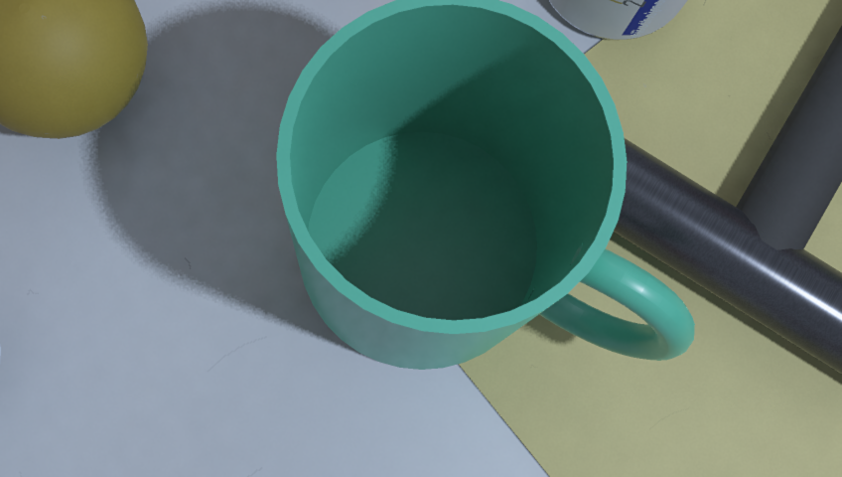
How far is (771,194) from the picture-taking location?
1.155ft

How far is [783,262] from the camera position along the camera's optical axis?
1.133ft

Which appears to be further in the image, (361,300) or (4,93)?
(4,93)

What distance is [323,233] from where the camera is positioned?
14.20 inches

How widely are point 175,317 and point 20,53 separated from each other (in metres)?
0.094

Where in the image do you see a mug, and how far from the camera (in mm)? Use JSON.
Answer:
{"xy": [462, 188], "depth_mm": 366}

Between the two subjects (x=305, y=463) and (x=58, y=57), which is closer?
(x=58, y=57)

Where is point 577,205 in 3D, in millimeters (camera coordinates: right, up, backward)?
(41, 9, -300)

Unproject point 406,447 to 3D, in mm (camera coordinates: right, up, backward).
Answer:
(-4, -65, -355)

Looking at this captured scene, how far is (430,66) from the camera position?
1.002 ft

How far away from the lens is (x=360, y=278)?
0.359 meters

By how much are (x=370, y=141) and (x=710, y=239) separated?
4.34 inches

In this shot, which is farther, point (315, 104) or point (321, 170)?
point (321, 170)

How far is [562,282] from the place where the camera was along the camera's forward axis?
0.253 meters

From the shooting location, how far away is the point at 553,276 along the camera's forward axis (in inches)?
11.94

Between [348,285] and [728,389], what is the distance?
16.5 cm

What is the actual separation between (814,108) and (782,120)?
0.89 inches

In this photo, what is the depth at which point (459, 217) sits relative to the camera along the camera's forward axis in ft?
1.195
